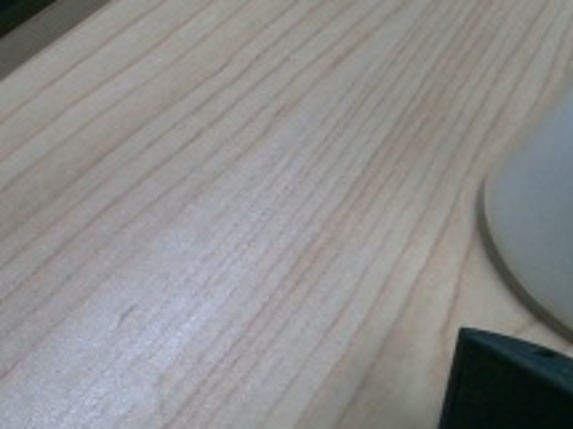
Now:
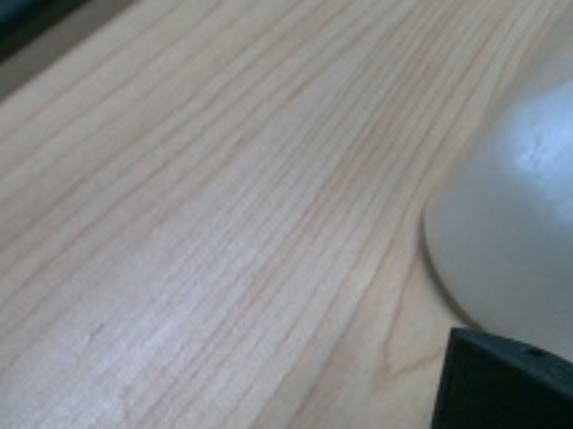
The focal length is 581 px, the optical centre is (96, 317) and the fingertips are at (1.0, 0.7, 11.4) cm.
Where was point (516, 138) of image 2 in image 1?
out of view
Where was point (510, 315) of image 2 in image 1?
out of view
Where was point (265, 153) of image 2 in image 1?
[306, 124]
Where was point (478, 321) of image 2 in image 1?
[546, 307]
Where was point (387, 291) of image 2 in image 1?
[444, 274]
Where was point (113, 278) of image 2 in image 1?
[144, 255]
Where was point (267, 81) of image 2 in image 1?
[307, 48]
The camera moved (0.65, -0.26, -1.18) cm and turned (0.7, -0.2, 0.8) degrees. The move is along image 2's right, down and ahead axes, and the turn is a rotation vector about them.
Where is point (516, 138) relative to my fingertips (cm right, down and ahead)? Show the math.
In image 1: out of view, so can't triangulate
Depth by eye ≈ 11.0 cm
Right of the camera = (x − centre x) × depth ÷ focal length = (516 − 96) × 11.0 ÷ 581 = 8.0 cm
Down from the camera = (y − centre y) × depth ÷ focal length = (138 − 317) × 11.0 ÷ 581 = -3.4 cm
From the fingertips = (right, down, depth) − fingertips = (8.0, -3.4, 11.0) − (1.0, 0.7, 11.4) = (7.0, -4.1, -0.4) cm
Would the fingertips close on that exact spot? no
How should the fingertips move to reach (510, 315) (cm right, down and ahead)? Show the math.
In image 1: out of view, so can't triangulate
Depth by eye ≈ 12.0 cm
Right of the camera ≈ 8.7 cm
Down from the camera ≈ 0.0 cm
From the fingertips = (right, down, depth) − fingertips = (8.7, 0.0, 12.0) − (1.0, 0.7, 11.4) = (7.7, -0.7, 0.6) cm
Would the fingertips close on that exact spot? no
